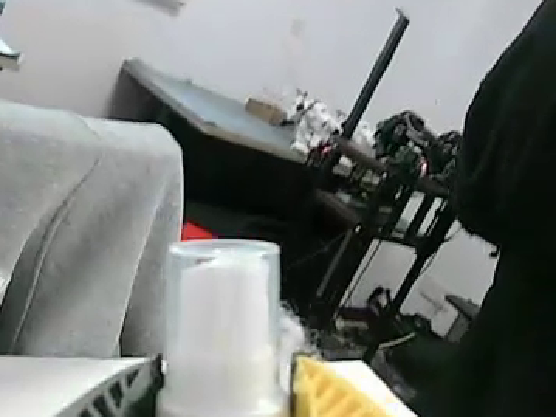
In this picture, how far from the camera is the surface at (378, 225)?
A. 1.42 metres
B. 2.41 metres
B
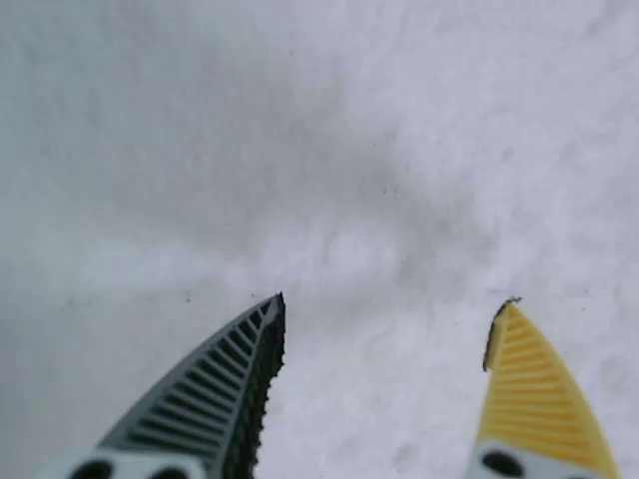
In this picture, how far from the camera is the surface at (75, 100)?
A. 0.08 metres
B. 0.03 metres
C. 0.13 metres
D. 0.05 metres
C
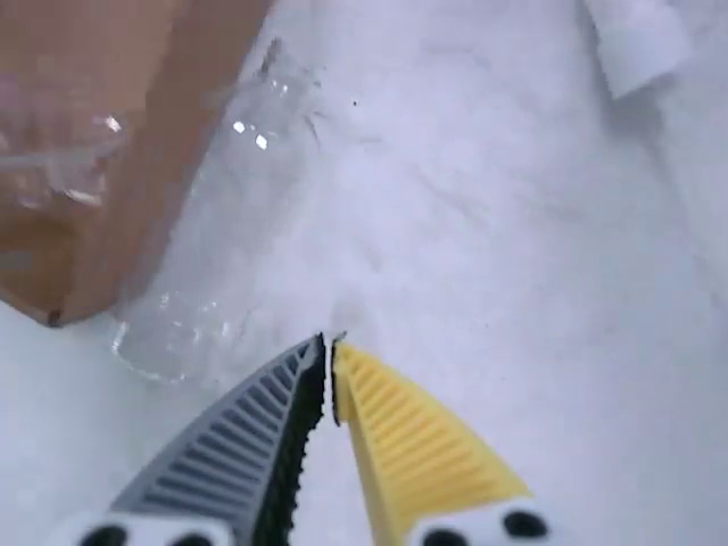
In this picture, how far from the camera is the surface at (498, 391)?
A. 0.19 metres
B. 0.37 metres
A
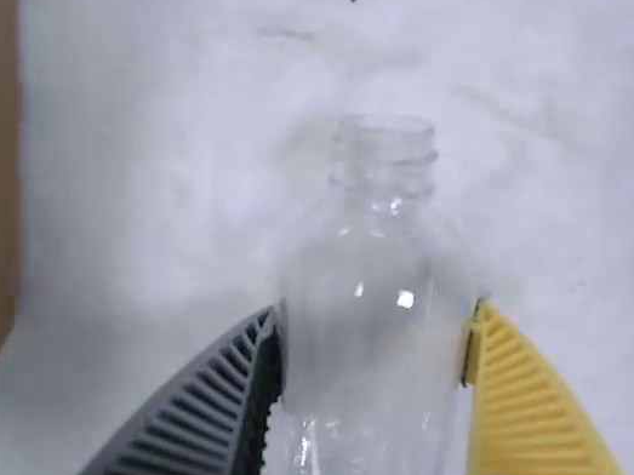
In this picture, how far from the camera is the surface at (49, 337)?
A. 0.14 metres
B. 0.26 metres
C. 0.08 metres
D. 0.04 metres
A
